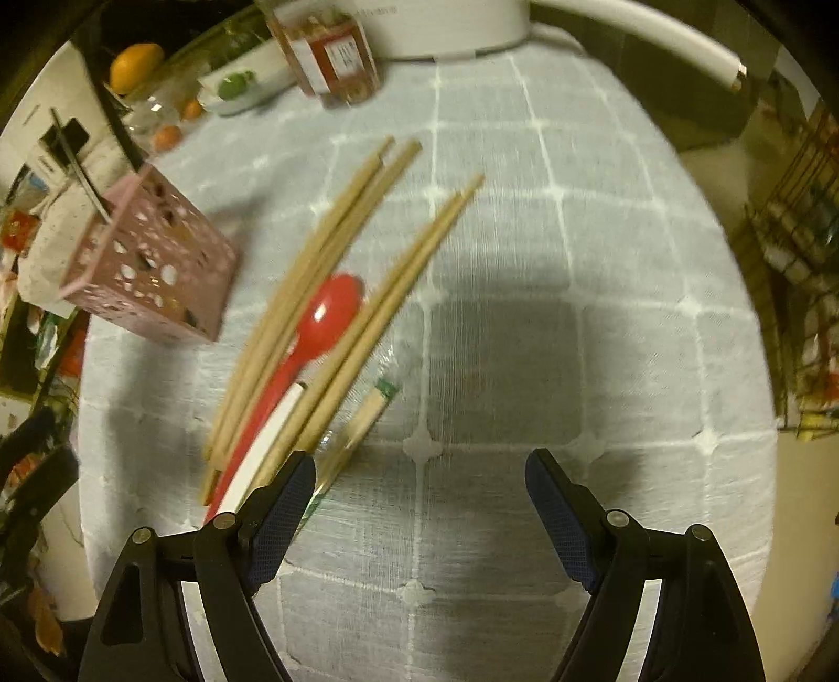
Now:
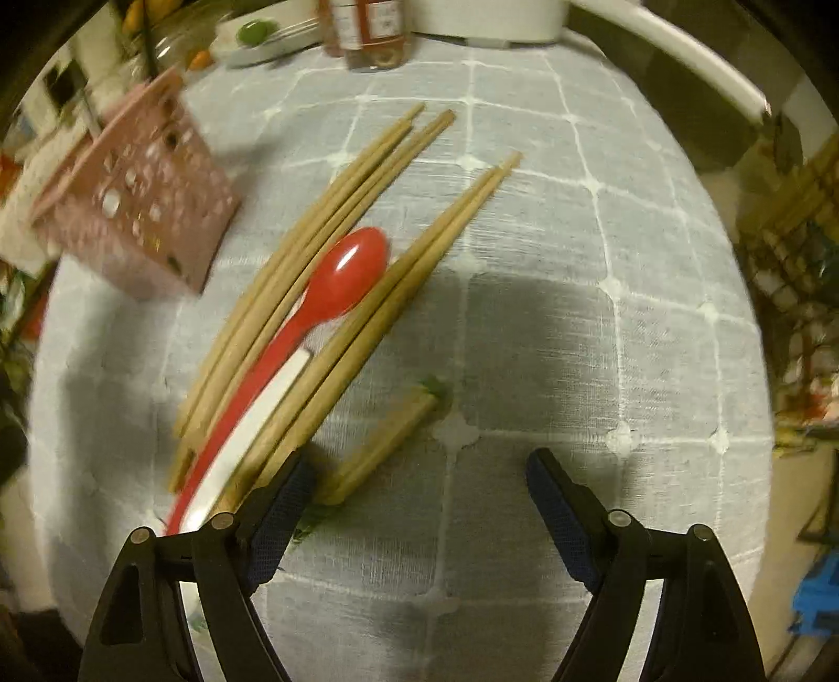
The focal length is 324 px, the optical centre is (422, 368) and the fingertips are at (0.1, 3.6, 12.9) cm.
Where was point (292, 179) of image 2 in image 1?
[282, 229]
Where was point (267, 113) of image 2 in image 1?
[256, 164]
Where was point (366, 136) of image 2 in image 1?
[342, 178]
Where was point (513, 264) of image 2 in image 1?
[474, 288]
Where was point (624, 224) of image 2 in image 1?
[591, 228]
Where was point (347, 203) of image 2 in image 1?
[326, 250]
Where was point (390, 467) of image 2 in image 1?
[370, 477]
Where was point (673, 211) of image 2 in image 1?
[650, 204]
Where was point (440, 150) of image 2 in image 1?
[408, 184]
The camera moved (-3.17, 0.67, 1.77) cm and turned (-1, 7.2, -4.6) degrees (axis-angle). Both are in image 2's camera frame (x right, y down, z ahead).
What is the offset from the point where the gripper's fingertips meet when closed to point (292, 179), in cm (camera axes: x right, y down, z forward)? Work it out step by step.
Same point in image 1: (282, 229)
Lens distortion: large, but it has little effect on this depth
Without the rotation = (282, 229) rotated by (1, -7.2, 4.6) degrees = (242, 200)
Disparity in x = 242 − 292 = -50 px
Pixels from centre = 242 − 422 = -180 px
Depth = (focal length × move right − pixels from centre × move ahead) / disparity = (324 × (-3.17) − (-180) × 1.77) / (-50) = (-1027.08 − (-318.6)) / (-50) = -708.48 / (-50) = 14.2 cm
Right of the camera ≈ -7.0 cm
Down from the camera ≈ -10.1 cm
Offset = (right, down, depth) − fingertips = (-7.0, -10.1, 14.2) − (0.1, 3.6, 12.9) = (-7.1, -13.7, 1.3) cm
If I closed now, would that point be between the fingertips? no
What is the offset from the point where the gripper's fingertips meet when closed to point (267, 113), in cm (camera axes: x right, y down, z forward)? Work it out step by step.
Same point in image 1: (256, 164)
Lens distortion: too large to triangulate
Estimated depth ≈ 16.8 cm
Right of the camera ≈ -11.8 cm
Down from the camera ≈ -19.6 cm
Offset = (right, down, depth) − fingertips = (-11.8, -19.6, 16.8) − (0.1, 3.6, 12.9) = (-11.9, -23.2, 3.9) cm
If I closed now, would that point be between the fingertips? no
